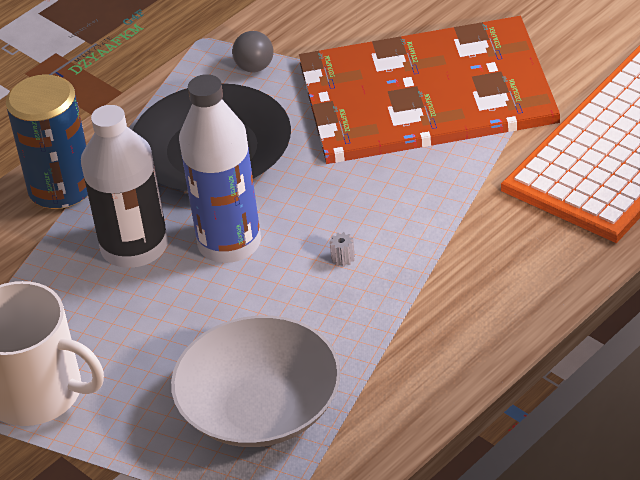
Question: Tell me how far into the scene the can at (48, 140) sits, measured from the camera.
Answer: 192 cm

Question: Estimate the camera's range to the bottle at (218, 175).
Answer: 184 cm

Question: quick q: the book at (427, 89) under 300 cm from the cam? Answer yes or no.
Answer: yes

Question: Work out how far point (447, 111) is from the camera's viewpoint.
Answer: 203 cm

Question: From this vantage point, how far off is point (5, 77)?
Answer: 329 cm

